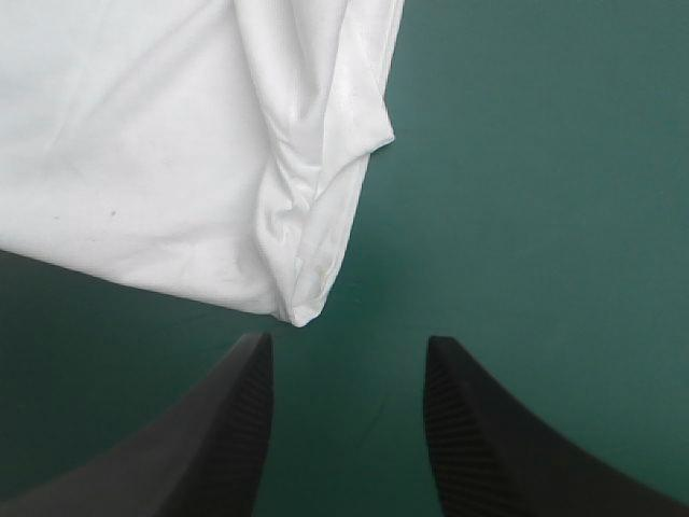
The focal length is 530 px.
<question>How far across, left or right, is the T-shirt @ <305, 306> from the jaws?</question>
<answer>0.021 m to the left</answer>
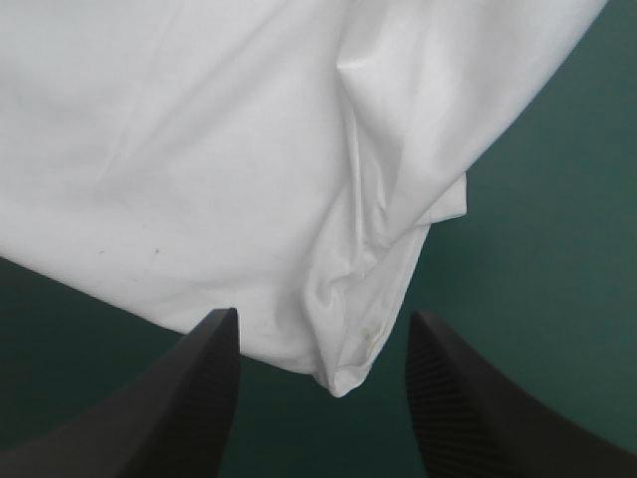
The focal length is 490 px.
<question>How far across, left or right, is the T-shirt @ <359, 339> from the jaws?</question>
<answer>0.018 m to the right</answer>
